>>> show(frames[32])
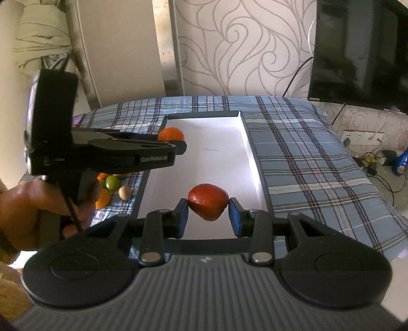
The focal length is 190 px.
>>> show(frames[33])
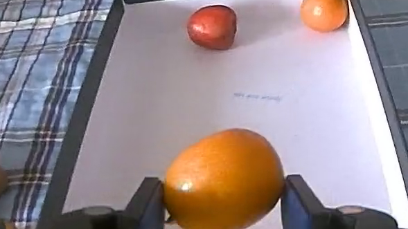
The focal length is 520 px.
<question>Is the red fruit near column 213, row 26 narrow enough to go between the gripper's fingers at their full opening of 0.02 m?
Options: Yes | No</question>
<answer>No</answer>
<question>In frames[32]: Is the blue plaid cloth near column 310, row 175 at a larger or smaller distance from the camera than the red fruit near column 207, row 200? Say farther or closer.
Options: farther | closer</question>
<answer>farther</answer>
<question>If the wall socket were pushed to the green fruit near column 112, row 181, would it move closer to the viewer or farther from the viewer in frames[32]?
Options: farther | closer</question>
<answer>closer</answer>
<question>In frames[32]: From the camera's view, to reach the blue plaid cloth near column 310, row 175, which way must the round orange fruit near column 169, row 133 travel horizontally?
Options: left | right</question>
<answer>right</answer>
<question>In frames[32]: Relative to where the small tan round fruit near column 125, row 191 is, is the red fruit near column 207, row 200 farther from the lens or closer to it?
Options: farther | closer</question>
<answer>closer</answer>
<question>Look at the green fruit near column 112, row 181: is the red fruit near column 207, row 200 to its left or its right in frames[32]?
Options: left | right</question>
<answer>right</answer>
